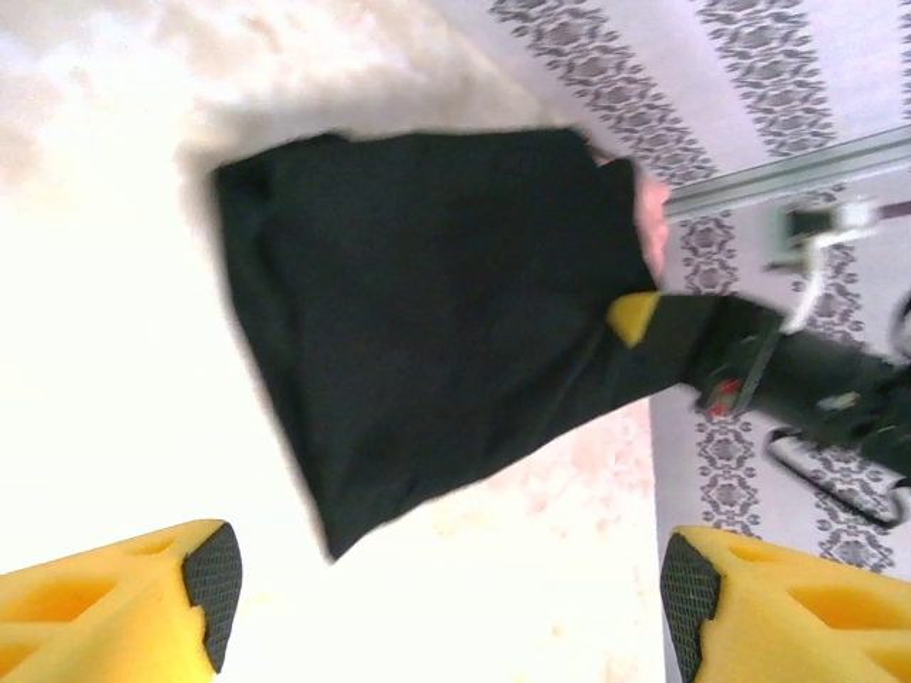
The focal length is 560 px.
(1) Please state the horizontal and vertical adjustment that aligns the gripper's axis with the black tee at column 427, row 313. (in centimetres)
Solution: left: 1 centimetre / down: 6 centimetres
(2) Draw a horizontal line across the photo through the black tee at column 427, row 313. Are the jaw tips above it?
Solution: no
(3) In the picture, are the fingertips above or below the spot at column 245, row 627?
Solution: above
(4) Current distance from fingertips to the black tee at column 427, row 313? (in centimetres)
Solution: 26 centimetres
